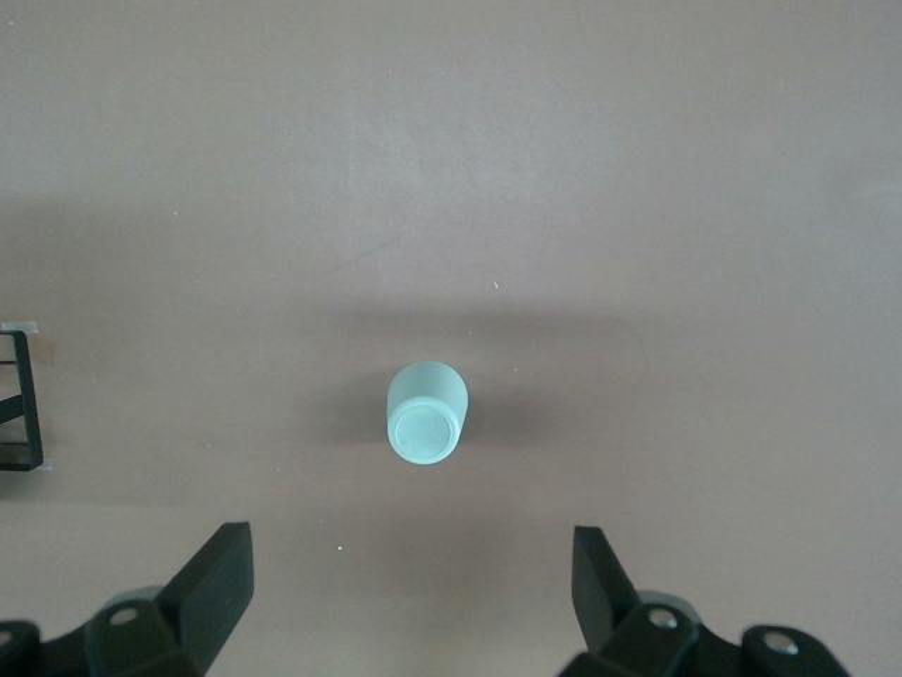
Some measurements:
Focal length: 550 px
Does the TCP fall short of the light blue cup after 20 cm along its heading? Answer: yes
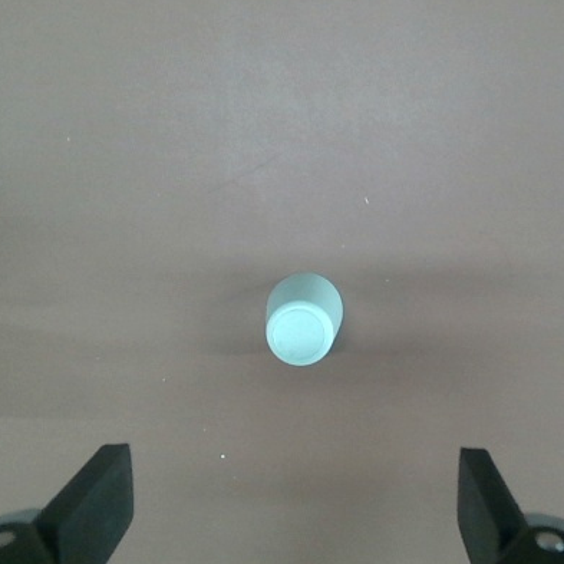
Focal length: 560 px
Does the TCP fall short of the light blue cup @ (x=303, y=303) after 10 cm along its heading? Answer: yes
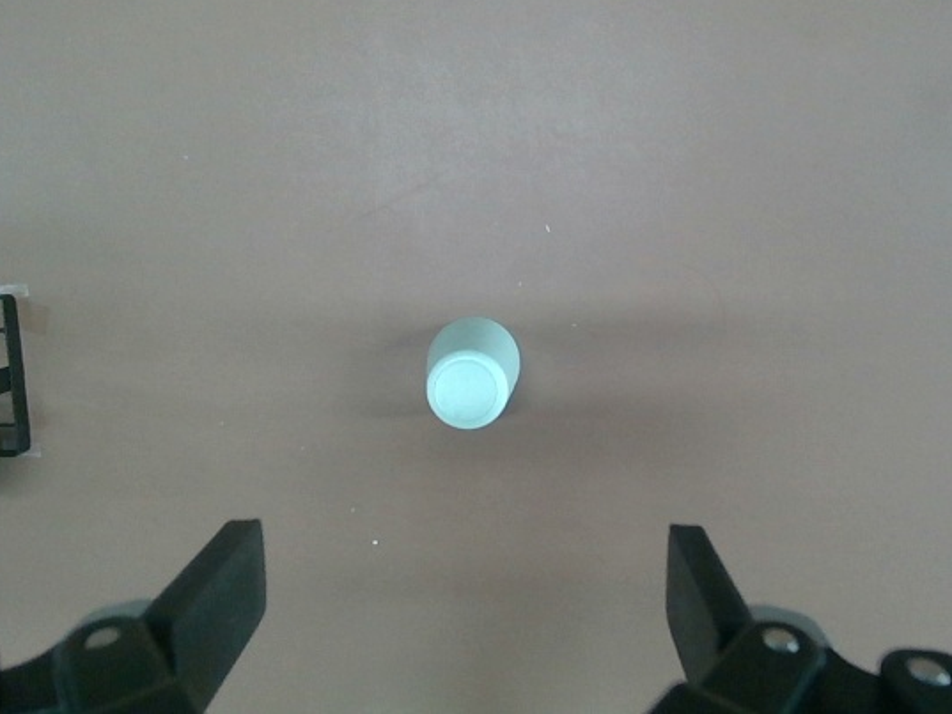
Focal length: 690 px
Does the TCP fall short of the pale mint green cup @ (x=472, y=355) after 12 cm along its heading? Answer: yes
